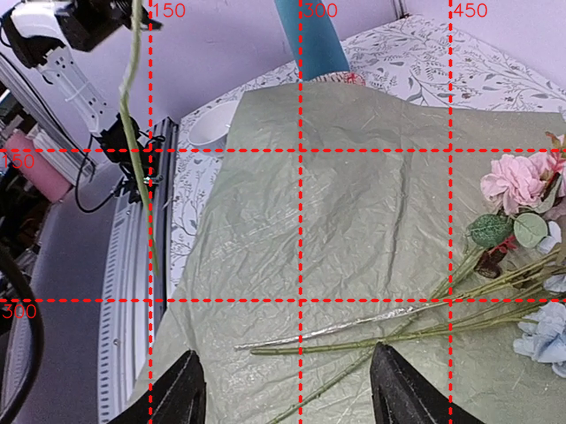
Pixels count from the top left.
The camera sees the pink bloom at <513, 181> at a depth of 22.9 cm.
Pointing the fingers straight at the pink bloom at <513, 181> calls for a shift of 21.6 cm to the right and 1.5 cm up.
